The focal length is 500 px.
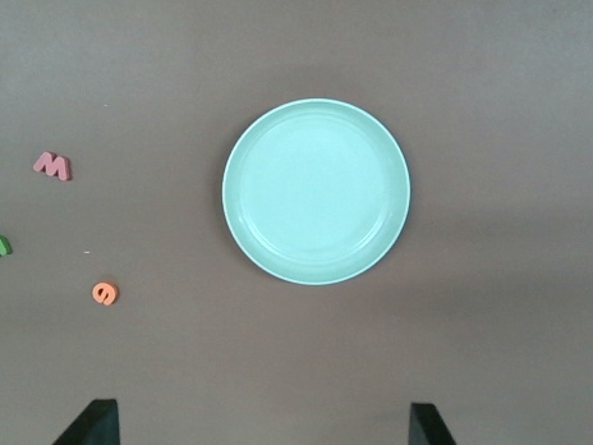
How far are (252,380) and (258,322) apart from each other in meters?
0.076

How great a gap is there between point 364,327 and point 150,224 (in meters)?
0.274

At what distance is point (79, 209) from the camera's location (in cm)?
54.5

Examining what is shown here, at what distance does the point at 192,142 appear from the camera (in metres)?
0.533

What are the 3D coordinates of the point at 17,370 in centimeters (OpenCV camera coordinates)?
(-33.3, 17.6, 58.4)

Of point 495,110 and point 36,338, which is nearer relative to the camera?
point 495,110

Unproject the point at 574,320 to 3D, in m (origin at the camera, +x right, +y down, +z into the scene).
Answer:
(0.335, 0.118, 0.586)

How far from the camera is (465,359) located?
59.5 centimetres

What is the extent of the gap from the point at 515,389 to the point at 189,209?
1.485ft

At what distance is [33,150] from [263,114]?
0.818 feet

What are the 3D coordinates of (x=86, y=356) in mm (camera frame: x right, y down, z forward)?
(-249, 159, 583)

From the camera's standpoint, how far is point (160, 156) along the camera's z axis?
1.757 ft

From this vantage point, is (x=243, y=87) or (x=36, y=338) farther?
(x=36, y=338)

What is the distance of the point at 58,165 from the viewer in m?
0.528

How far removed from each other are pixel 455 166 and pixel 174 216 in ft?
1.036

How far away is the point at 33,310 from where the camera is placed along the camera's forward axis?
22.37 inches

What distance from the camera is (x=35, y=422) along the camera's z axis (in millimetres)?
600

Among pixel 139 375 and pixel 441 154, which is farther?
pixel 139 375

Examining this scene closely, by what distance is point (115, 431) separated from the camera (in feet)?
0.497

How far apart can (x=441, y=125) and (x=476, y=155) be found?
51 mm

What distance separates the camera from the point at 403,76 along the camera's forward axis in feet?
1.719
